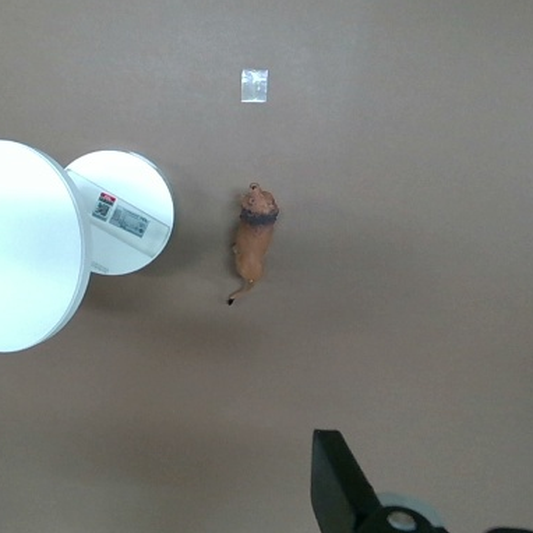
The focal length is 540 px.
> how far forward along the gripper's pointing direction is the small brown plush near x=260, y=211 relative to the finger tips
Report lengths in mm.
Estimated 301 mm.
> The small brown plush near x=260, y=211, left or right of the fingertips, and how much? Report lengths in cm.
7.0 cm to the right.
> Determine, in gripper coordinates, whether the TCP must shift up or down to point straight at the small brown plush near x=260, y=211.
Go up.
